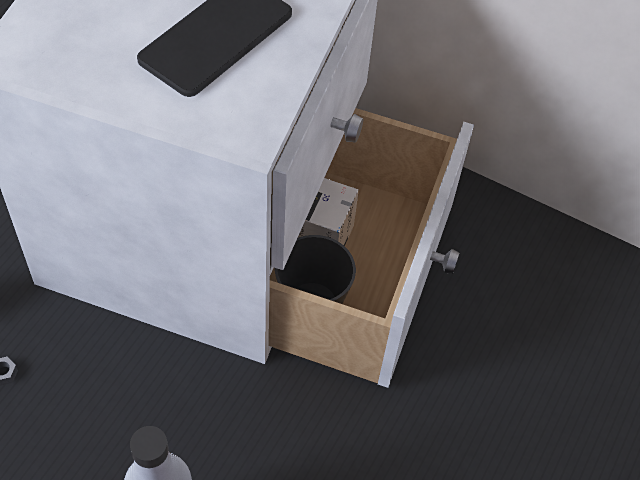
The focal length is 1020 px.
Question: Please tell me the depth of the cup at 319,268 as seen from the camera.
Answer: ~1154 mm

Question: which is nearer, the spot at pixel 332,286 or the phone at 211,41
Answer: the phone at 211,41

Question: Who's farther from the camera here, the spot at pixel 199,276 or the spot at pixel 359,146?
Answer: the spot at pixel 359,146

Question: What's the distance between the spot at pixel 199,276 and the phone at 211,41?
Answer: ~242 mm

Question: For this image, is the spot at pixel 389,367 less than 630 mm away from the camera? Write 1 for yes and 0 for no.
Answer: 0

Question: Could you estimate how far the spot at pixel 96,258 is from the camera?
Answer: ~1069 mm

